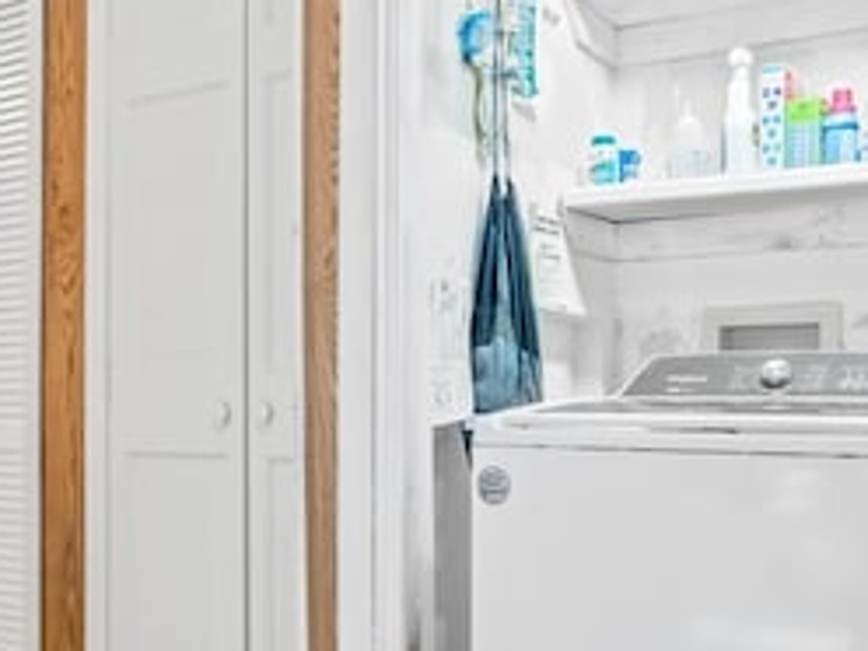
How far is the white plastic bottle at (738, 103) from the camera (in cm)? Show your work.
Edges: (740, 47), (740, 174)
Physical size ~ 27.0 cm
Size in the image = 174 - 47 = 127 px
Focal length ~ 1010 px
Distance from the camera = focal length * physical size / size in the image = 1010 * 27.0 / 127 = 214.7 cm
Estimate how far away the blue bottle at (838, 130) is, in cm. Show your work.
Edges: (840, 86), (840, 164)
Physical size ~ 16.0 cm
Size in the image = 164 - 86 = 78 px
Distance from the camera = focal length * physical size / size in the image = 1010 * 16.0 / 78 = 207.2 cm
